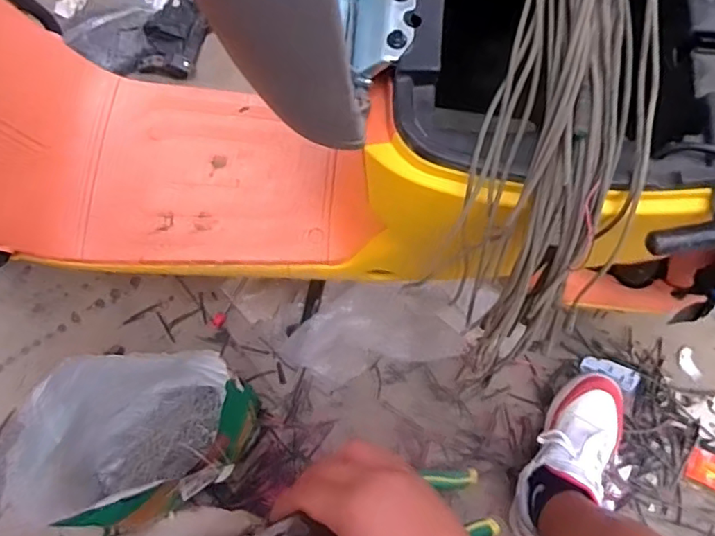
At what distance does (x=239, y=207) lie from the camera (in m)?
0.749

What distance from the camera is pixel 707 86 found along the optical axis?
1.355ft

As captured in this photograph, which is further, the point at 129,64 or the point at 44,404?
the point at 129,64

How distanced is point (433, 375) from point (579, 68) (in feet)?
2.087

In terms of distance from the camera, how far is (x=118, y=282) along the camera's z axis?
98.4cm

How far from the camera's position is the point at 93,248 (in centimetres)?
75.7

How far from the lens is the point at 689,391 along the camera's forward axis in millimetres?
907

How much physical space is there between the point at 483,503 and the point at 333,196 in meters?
0.519

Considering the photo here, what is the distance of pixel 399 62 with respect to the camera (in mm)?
424

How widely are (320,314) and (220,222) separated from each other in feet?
0.808

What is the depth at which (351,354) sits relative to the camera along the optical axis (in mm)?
928

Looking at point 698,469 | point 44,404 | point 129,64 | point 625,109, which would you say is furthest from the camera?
point 129,64

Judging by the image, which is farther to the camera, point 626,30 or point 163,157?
point 163,157

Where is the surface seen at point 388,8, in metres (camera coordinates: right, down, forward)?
(0.024, -0.203, 0.430)

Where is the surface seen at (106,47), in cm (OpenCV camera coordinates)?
(-51.7, -45.6, 114.6)

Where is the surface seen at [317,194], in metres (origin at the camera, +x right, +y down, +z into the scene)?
(-0.053, -0.099, 0.741)

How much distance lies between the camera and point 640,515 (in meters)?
0.835

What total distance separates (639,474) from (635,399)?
0.383 feet

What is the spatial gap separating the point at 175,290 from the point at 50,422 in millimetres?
325

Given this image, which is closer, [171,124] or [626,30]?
[626,30]

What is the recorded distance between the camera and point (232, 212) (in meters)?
0.749

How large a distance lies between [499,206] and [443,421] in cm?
58.6

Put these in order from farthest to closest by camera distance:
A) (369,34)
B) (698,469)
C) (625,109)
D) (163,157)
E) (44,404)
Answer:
(698,469)
(163,157)
(44,404)
(369,34)
(625,109)
